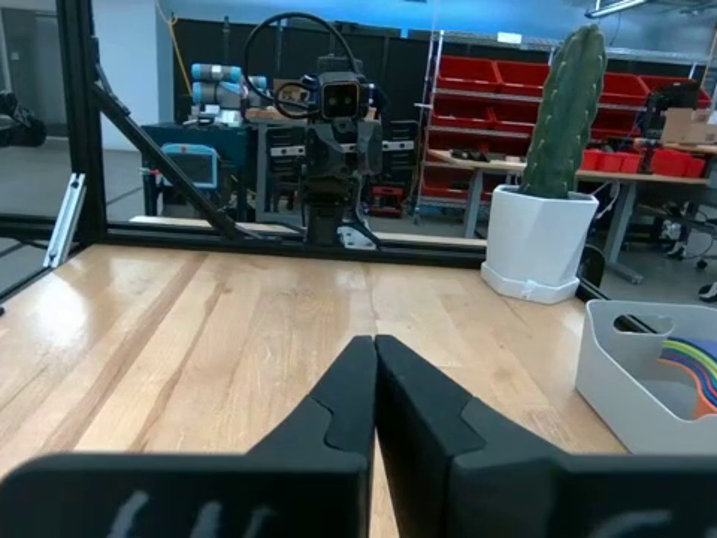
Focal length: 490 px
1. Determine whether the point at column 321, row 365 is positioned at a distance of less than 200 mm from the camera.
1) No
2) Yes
1
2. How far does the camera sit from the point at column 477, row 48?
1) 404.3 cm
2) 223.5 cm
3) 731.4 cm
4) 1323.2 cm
1
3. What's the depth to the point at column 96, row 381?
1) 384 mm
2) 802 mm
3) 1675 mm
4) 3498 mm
1
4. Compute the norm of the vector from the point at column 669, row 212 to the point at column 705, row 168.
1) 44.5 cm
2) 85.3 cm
1
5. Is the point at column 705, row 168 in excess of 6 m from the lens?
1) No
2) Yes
1
